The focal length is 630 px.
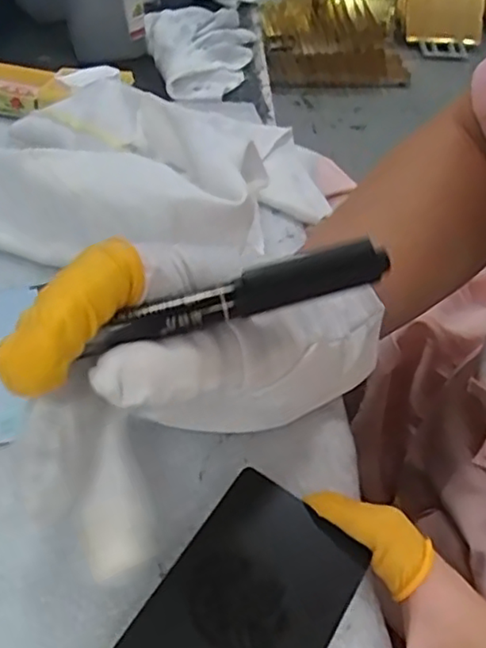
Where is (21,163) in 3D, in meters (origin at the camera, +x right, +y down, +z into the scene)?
(-0.110, -0.079, 0.313)

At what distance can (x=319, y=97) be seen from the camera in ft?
6.74

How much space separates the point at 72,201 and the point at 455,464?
24.2 centimetres

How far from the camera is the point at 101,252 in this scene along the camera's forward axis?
0.573 feet

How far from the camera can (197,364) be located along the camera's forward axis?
0.582 ft

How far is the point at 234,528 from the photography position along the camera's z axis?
0.21m

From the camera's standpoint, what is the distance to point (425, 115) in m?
2.07

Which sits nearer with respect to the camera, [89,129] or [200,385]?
[200,385]

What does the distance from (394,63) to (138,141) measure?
2.04 metres

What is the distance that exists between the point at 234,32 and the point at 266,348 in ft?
1.34

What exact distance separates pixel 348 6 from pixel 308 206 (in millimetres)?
2183

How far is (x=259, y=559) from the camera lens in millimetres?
209

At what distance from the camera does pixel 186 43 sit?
0.49 m

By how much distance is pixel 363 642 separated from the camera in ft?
0.66

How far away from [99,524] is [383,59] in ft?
7.34

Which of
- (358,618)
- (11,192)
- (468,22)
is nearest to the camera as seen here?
(358,618)

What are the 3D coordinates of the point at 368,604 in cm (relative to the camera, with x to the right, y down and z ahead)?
(4.2, 9.5, 21.1)

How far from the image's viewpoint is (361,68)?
2126mm

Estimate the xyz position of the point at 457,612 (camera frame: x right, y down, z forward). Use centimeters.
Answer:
(6.8, 9.2, 20.0)

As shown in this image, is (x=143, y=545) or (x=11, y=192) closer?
(x=143, y=545)

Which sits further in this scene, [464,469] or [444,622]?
[464,469]

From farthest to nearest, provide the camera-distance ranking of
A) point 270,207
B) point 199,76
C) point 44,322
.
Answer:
point 199,76 > point 270,207 > point 44,322

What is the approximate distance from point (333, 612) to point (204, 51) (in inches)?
16.12
